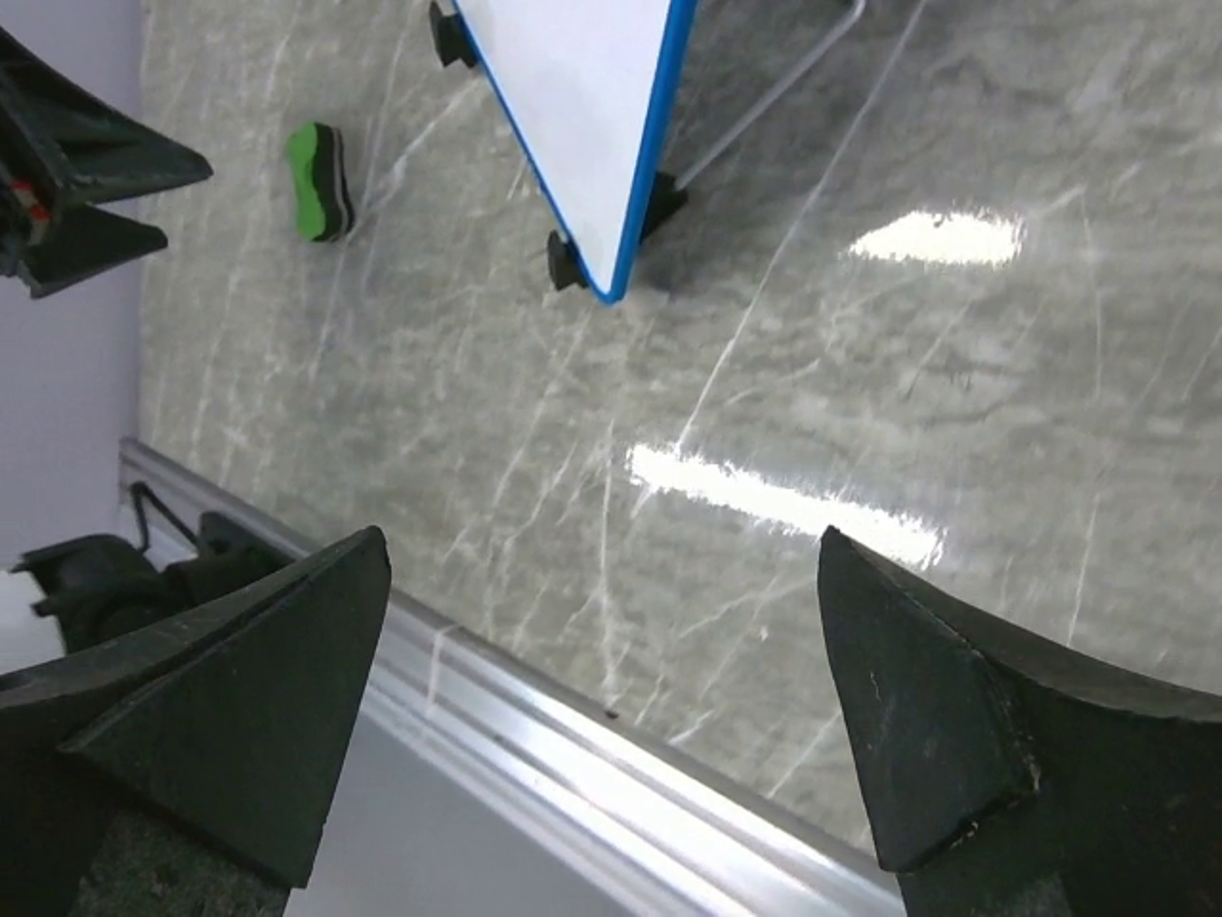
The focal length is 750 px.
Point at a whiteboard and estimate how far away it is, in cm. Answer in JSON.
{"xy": [583, 71], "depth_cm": 25.9}
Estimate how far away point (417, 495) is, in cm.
46.9
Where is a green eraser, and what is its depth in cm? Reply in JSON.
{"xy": [316, 144], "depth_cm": 47.1}
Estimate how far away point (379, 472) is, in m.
0.492
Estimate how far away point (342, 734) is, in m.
0.126
